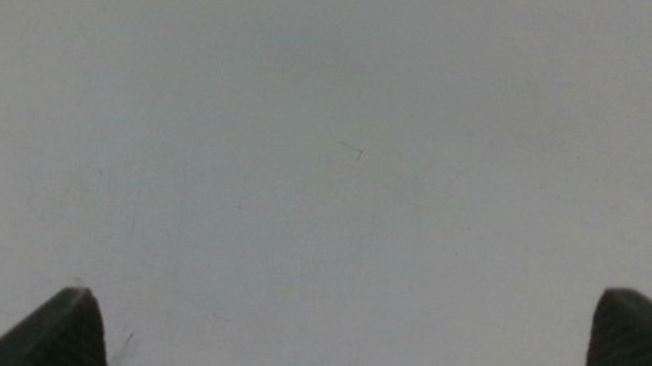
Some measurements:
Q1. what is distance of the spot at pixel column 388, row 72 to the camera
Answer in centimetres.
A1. From the lens, the spot at pixel column 388, row 72 is about 46.7 cm away.

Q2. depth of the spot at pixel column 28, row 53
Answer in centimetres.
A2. Relative to the camera, the spot at pixel column 28, row 53 sits at a depth of 47.7 cm.

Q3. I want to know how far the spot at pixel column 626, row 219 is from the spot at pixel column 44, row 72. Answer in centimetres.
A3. Measured in 3D, the distance from the spot at pixel column 626, row 219 to the spot at pixel column 44, row 72 is 34.1 cm.

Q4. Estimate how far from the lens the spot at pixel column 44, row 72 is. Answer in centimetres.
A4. In camera coordinates, the spot at pixel column 44, row 72 has a depth of 47.1 cm.

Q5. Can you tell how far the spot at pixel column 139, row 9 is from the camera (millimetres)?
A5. The range from the camera to the spot at pixel column 139, row 9 is 491 mm.

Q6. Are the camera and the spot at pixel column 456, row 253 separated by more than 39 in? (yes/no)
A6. no

